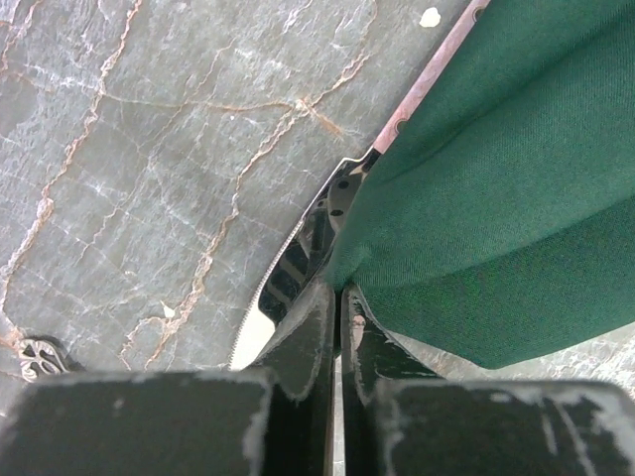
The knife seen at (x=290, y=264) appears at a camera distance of 17.6 cm.
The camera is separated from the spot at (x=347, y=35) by 15.9 cm.
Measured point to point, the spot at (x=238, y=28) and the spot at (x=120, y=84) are 5.2 cm apart.
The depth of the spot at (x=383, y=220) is 14.6 cm.
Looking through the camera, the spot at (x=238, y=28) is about 16.3 cm away.
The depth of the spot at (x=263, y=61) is 16.4 cm.
